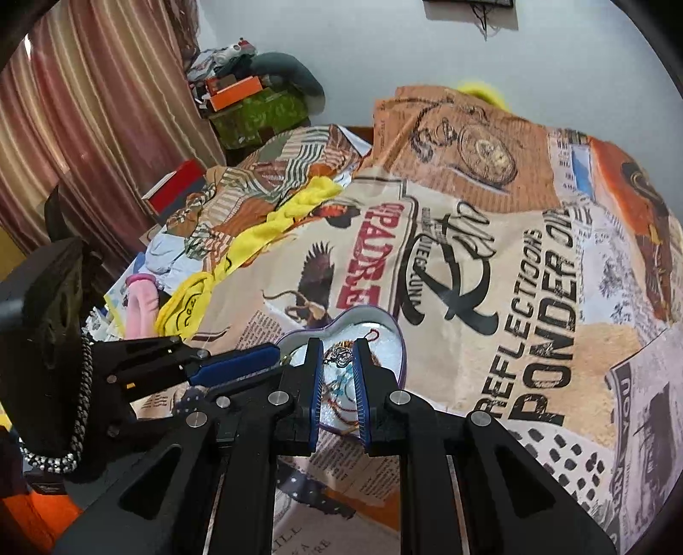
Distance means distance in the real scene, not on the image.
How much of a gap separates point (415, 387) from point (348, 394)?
5.4cm

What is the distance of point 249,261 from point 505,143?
52.5cm

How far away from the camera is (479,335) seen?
7.30 inches

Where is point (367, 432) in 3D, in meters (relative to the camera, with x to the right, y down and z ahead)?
(0.010, 0.045, 0.069)

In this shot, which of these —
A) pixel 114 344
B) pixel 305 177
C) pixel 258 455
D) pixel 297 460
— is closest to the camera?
pixel 258 455

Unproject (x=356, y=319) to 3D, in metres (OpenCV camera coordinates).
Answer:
(0.018, 0.029, 0.202)

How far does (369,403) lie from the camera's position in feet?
0.256

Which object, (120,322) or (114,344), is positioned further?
(120,322)

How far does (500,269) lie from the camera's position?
0.205m

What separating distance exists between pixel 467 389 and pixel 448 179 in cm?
33.9

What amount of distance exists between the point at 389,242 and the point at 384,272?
0.037 m

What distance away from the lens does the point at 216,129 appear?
54.36 inches

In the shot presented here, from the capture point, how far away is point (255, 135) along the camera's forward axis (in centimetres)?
126.4

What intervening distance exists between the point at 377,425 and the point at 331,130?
955 millimetres

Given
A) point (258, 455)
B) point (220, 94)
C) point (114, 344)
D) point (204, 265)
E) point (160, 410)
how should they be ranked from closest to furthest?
point (258, 455) → point (114, 344) → point (160, 410) → point (204, 265) → point (220, 94)

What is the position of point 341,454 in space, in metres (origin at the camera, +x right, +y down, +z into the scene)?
(0.006, 0.124, 0.162)

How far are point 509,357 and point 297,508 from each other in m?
0.195

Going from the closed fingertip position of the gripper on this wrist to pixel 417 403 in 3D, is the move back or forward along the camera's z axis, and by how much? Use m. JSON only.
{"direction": "back", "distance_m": 0.055}

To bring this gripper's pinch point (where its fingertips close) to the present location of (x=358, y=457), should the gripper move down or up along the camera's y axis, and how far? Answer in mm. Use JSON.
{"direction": "down", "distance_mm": 88}

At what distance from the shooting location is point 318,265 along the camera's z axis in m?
0.257

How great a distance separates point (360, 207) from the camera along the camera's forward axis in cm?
29.7

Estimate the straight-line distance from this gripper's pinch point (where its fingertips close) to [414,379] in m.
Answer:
0.093

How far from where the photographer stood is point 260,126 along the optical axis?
1.218 meters

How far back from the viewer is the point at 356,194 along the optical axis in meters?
0.412

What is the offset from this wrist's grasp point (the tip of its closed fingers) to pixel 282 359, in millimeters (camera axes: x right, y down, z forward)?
(-41, 24, 69)

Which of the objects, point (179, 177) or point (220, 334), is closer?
point (220, 334)
